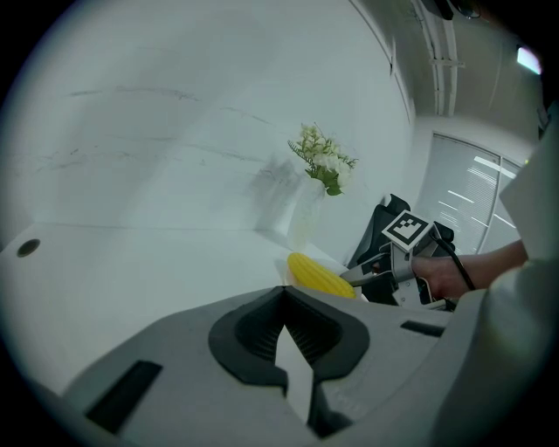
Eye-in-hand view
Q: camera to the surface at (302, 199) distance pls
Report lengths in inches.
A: 14.1
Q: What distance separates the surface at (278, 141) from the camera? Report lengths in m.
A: 0.358
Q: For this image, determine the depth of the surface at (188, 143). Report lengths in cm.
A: 23.9
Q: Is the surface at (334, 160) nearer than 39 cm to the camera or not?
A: Yep.
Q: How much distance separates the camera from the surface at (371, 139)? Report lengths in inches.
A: 24.6
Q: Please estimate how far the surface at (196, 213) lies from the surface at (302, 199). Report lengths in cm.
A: 29.0
